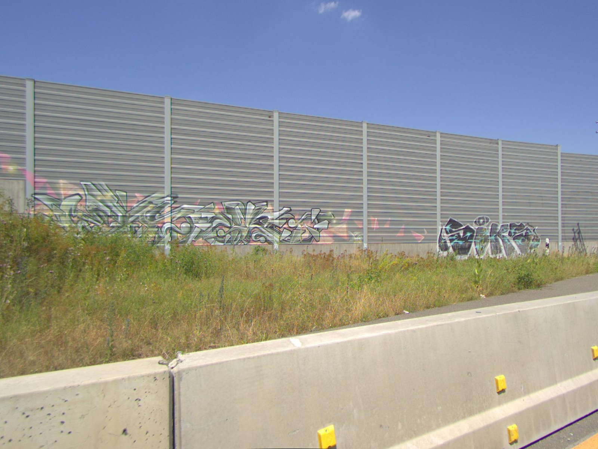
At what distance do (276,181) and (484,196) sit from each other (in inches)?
433

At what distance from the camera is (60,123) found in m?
11.5

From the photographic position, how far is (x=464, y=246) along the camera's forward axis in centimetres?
1796

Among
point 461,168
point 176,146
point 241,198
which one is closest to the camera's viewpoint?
point 176,146

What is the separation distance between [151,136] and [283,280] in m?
7.36

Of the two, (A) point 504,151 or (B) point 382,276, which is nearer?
(B) point 382,276

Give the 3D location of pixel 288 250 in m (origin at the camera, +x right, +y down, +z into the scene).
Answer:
(-0.40, 1.00, 14.46)

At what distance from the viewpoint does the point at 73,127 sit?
458 inches

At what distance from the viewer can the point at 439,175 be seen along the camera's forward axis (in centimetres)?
1736

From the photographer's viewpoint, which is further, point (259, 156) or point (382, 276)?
point (259, 156)

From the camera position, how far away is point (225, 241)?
13572 mm

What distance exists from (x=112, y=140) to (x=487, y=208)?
16.9m

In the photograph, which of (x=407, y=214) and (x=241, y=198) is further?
(x=407, y=214)

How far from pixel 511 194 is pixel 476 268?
37.5ft

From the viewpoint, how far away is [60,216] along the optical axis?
1154 centimetres

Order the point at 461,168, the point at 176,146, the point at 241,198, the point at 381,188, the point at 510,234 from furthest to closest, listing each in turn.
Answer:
the point at 510,234
the point at 461,168
the point at 381,188
the point at 241,198
the point at 176,146

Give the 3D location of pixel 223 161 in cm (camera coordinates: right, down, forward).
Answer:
(-276, -221, 1351)

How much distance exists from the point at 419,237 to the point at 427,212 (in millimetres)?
1182

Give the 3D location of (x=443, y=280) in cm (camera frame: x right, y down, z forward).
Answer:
(345, 127, 879)

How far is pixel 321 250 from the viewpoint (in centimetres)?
1232

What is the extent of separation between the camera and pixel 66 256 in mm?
6759

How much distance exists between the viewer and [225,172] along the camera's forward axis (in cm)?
1354

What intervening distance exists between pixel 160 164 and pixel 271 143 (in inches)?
162
